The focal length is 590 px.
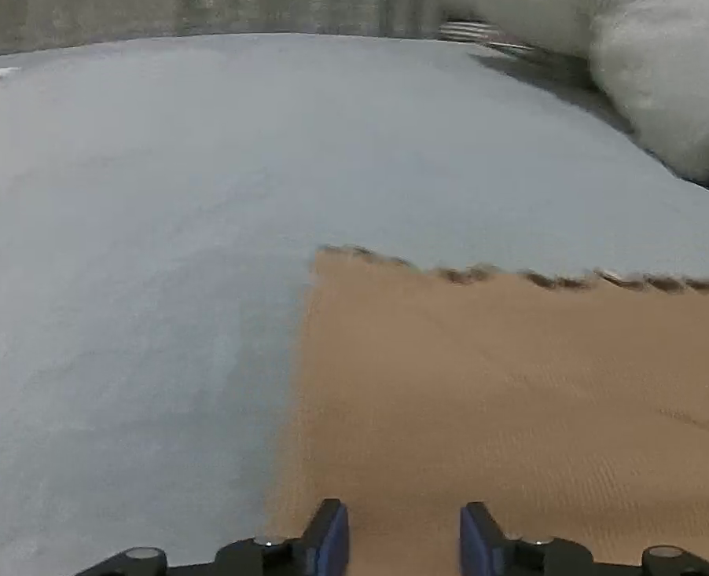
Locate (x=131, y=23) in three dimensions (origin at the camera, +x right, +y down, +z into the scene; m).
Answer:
(-0.889, -1.075, 2.061)

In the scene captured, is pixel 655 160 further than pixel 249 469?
Yes

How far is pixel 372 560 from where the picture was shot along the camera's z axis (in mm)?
139

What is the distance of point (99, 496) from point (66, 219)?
241 mm

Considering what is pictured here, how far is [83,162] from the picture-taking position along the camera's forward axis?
17.96 inches

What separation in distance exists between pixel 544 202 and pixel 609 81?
1.300ft

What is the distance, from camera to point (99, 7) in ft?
6.576

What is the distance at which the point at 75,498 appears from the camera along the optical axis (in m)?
0.168

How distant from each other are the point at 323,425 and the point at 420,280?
11.0 centimetres

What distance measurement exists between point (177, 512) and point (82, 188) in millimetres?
311

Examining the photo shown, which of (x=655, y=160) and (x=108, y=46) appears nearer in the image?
(x=655, y=160)

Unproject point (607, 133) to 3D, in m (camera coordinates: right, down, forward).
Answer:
(0.312, -0.204, 0.679)

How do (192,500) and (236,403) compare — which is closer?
(192,500)

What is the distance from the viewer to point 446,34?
2.219 metres

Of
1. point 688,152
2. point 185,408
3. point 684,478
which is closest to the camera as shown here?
point 684,478

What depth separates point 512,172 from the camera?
479 mm

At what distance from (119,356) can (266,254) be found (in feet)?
0.351

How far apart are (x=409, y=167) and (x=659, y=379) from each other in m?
0.287

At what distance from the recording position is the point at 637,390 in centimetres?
21.1

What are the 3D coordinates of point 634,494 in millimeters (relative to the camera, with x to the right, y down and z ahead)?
(87, 62, 160)

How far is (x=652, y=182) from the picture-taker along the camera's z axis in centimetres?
51.6

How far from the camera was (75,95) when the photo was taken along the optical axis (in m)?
0.712

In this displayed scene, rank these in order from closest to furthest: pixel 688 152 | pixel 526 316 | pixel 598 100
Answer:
pixel 526 316 → pixel 688 152 → pixel 598 100
